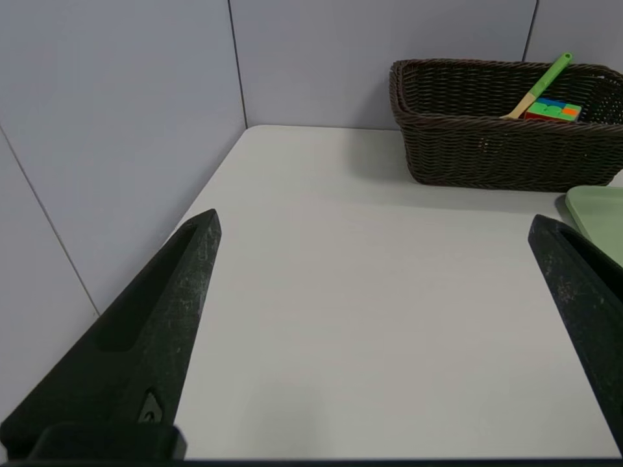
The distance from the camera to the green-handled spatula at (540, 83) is 0.52 m.
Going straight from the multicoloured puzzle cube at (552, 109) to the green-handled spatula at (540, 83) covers 0.05 m.
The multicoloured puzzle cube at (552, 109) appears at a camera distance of 0.50 m.
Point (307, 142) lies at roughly 0.62 m from the camera.
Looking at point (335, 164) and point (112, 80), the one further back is point (335, 164).
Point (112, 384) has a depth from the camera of 0.07 m.
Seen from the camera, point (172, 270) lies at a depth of 0.10 m.
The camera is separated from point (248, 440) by 0.27 m.
